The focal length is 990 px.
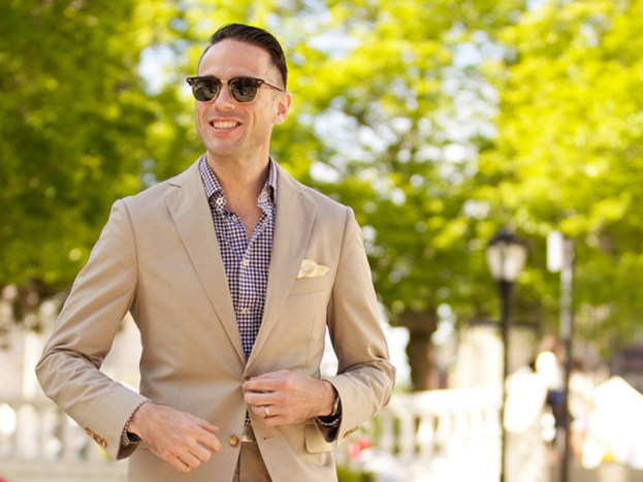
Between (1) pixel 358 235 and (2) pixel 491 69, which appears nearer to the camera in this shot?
(1) pixel 358 235

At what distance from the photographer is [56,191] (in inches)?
490

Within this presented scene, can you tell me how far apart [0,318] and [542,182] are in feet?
36.5

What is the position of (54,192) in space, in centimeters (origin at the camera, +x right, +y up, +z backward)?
(-338, 61, -1256)

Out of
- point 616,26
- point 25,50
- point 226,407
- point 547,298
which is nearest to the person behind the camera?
point 226,407

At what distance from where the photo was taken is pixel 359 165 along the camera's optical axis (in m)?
22.1

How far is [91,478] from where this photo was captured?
11.6 meters

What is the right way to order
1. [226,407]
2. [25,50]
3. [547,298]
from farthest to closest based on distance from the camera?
[547,298] > [25,50] > [226,407]

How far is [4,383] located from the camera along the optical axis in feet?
160

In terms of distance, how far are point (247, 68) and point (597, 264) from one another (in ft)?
63.3

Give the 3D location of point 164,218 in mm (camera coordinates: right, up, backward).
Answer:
(-400, 58, -2526)

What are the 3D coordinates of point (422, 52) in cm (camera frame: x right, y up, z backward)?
(220, 411, -2145)

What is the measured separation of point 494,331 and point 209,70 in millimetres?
21402

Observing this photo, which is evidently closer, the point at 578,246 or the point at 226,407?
the point at 226,407

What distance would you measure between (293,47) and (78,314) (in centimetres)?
1971

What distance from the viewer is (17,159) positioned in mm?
11618

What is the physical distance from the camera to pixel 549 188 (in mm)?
19045

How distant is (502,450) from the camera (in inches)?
480

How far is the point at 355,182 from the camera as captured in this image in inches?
811

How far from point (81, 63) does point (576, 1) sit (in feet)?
41.9

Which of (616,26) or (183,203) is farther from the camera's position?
(616,26)

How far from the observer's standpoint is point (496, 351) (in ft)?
114

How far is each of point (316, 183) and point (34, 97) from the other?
8.06m
